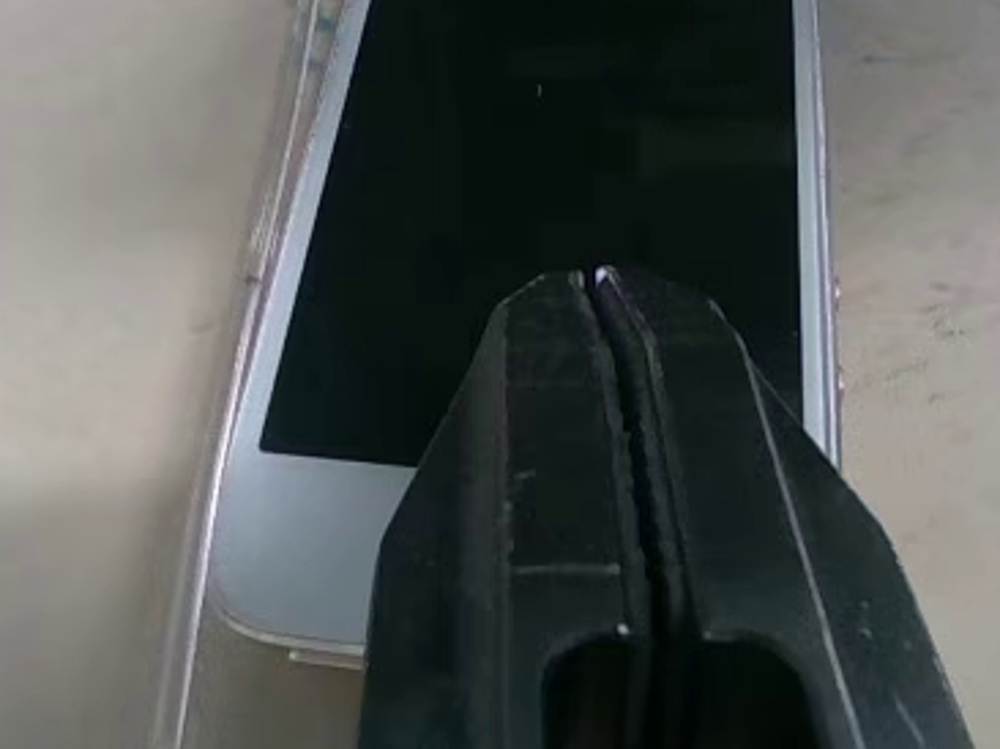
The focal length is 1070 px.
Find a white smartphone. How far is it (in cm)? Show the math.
Position in the image: (575, 80)
Edge pixels: (290, 213), (826, 213)
Size in pixels = 826 - 290 = 536 px
Physical size ≈ 5.7 cm
Distance from the camera = focal length * physical size / size in pixels = 1070 * 5.7 / 536 = 11.4 cm
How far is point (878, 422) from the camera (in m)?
0.109
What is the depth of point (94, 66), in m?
0.134
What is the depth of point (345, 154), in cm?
11.6
